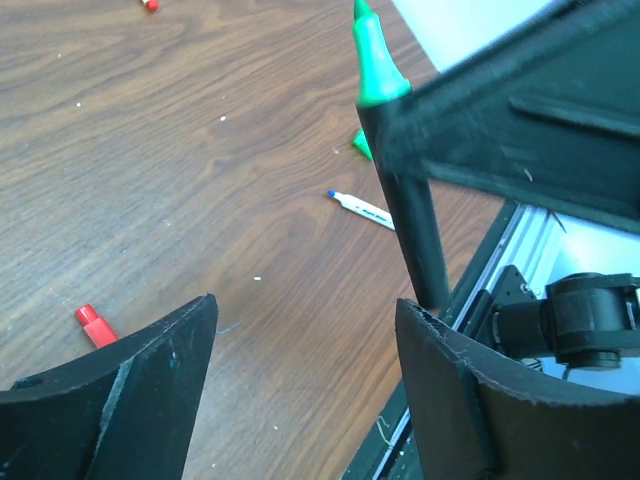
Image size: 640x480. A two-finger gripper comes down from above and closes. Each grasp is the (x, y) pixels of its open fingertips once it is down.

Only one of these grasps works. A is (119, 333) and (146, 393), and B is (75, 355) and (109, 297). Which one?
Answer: B

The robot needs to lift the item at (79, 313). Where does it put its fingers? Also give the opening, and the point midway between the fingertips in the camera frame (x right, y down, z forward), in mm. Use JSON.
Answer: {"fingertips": [[64, 344], [116, 307]], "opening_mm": 33, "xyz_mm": [-141, 50, 233]}

